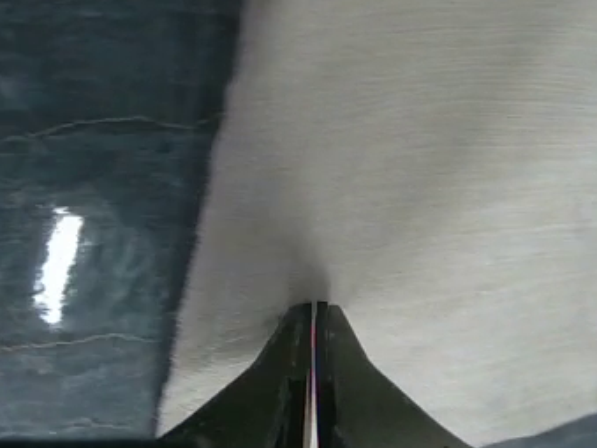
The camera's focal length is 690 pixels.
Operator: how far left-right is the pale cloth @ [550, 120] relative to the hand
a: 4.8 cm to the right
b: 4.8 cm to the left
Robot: a: 4.8 cm to the right
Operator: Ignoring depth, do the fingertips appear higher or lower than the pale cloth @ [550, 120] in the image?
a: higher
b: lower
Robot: b: lower
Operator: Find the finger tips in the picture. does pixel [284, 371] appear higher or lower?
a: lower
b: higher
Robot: a: lower
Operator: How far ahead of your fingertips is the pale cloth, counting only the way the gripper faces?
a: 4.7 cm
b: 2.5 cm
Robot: b: 2.5 cm
